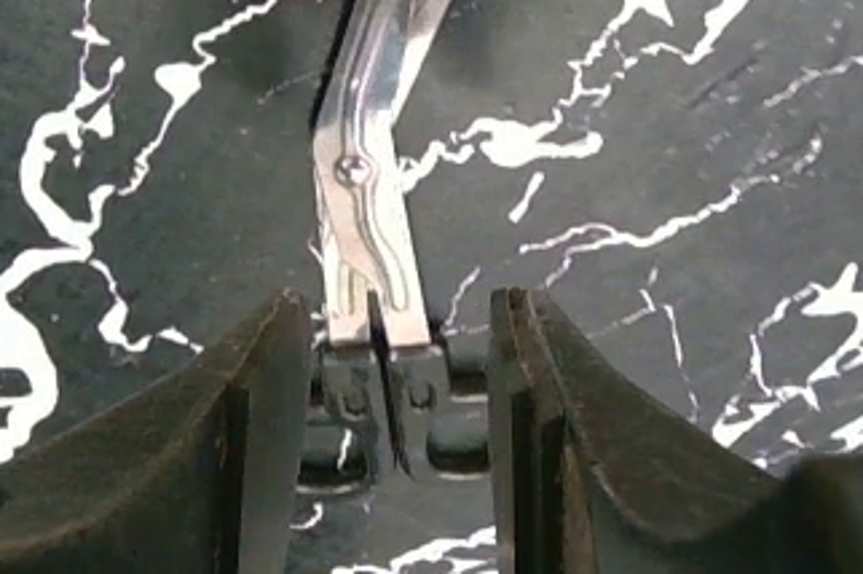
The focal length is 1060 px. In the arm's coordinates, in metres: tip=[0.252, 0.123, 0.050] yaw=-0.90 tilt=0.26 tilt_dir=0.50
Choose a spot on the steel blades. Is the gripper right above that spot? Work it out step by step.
Steel blades: at (376, 132)
Going straight down, the gripper lands at: (392, 161)
Offset right in the picture ≈ -0.003 m
Offset up in the picture ≈ 0.006 m
Picture right, in the arm's axes = (cos(yaw), sin(yaw)) = (cos(-0.90), sin(-0.90)) = (0.622, -0.783)
Picture up, in the arm's axes = (-sin(yaw), cos(yaw)) = (0.783, 0.622)
Move = offset right * picture right + offset up * picture up = -0.003 * (0.622, -0.783) + 0.006 * (0.783, 0.622) = (0.003, 0.006) m
Goal = tip + move = (0.252, 0.123) + (0.003, 0.006) = (0.255, 0.129) m
Length of the move = sqrt(0.003^2 + 0.006^2) = 0.007 m
Lined up (within 0.02 m)? 0.007 < 0.02, so yes
